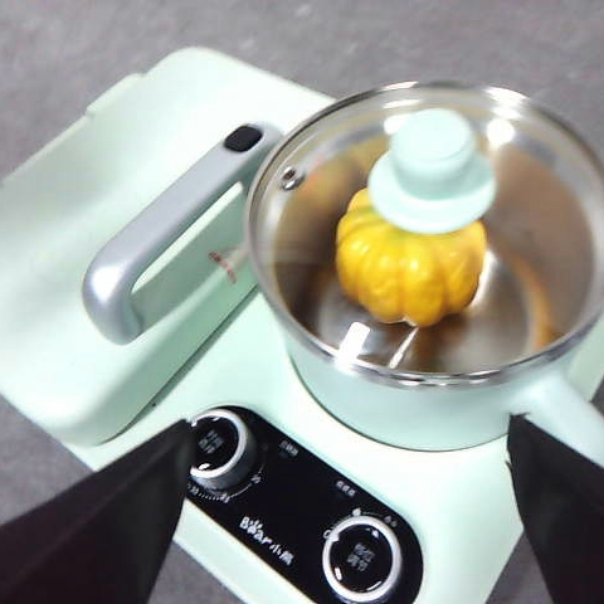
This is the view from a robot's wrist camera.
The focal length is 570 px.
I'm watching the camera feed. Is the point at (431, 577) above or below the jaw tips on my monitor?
Below.

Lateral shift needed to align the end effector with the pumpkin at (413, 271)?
Right 3.1 centimeters.

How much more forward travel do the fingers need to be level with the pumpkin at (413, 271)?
15.6 centimeters.

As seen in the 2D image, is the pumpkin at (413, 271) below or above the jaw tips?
Above.

